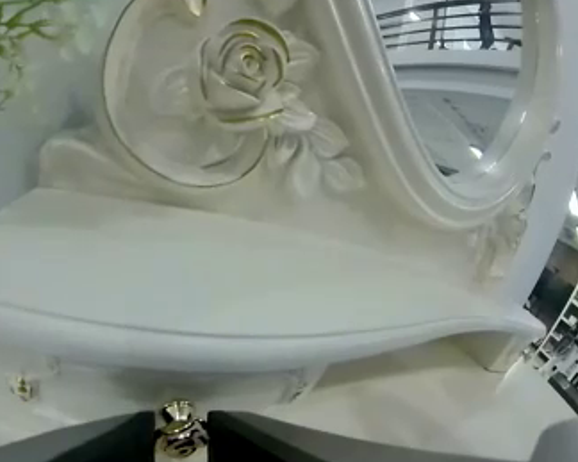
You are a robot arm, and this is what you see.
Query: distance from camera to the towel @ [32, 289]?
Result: Can't see any towel.
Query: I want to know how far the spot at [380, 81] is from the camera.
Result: Approx. 21.4 centimetres.
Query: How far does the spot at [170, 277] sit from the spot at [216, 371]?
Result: Approx. 4.0 centimetres.
